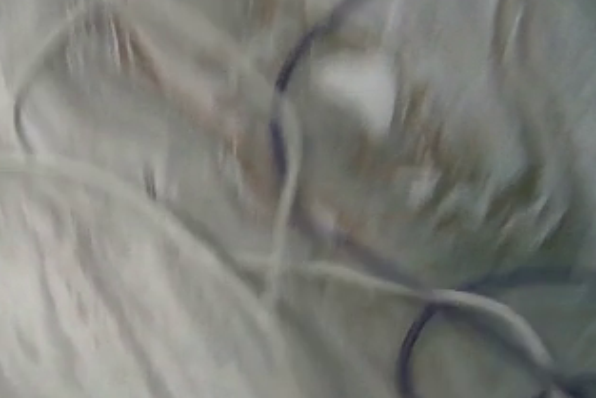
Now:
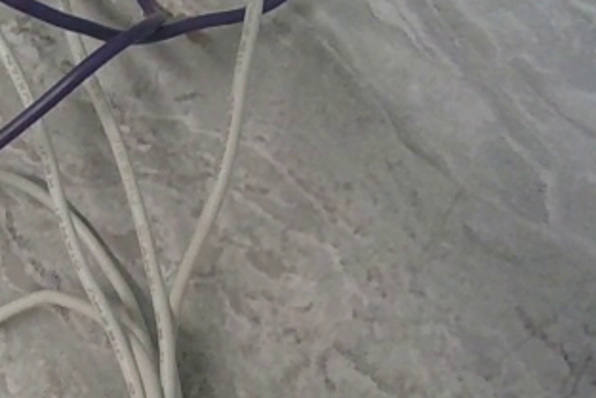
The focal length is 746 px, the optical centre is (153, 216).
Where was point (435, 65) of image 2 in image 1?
out of view
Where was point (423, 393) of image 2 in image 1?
out of view
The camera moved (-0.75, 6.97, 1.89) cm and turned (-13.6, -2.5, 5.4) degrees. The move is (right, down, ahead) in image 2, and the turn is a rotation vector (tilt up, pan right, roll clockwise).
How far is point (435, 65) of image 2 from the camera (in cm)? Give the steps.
Same point in image 1: out of view, so can't triangulate
Estimated depth ≈ 10.8 cm
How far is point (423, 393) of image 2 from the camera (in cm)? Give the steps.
Same point in image 1: out of view, so can't triangulate
Estimated depth ≈ 9.7 cm
